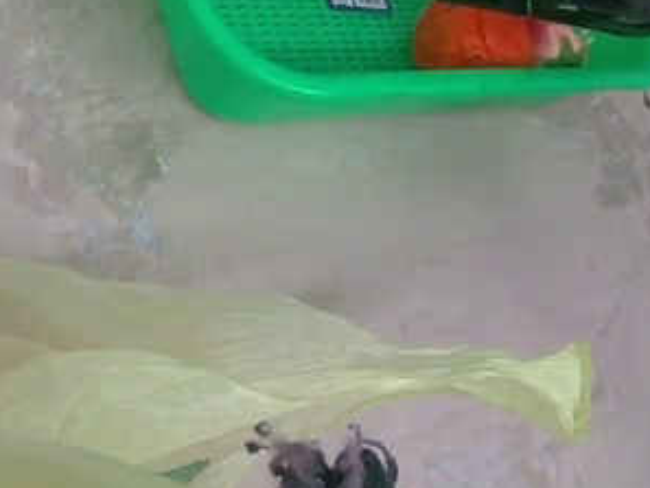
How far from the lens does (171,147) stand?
0.47 m

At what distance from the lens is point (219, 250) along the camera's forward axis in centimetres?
46.4

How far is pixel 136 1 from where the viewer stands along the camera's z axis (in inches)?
19.60

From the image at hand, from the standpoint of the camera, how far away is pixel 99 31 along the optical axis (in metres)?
0.48

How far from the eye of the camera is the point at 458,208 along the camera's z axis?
1.843 ft

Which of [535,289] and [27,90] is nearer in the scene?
[27,90]

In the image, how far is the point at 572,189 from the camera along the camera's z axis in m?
0.62

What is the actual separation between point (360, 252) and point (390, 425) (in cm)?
10.1

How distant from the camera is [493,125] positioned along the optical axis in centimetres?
60.9

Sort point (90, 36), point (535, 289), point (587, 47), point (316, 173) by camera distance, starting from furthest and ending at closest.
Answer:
point (587, 47) > point (535, 289) > point (316, 173) > point (90, 36)

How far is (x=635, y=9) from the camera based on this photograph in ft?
1.52

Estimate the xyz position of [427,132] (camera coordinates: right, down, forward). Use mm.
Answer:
(69, -76, 575)

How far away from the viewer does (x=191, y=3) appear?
39.6cm

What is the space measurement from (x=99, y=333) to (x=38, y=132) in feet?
0.43

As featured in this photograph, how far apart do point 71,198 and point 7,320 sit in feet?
0.31

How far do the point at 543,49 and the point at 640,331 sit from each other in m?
0.21

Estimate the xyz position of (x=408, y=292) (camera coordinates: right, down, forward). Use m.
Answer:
(0.050, 0.028, 0.516)

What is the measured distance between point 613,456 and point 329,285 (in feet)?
0.72

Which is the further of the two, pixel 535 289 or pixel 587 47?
pixel 587 47

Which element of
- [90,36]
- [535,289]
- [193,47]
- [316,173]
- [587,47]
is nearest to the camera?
[193,47]

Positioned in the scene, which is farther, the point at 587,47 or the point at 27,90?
the point at 587,47

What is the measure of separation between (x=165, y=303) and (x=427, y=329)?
7.34 inches

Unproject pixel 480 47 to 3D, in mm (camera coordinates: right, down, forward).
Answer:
(98, -124, 533)
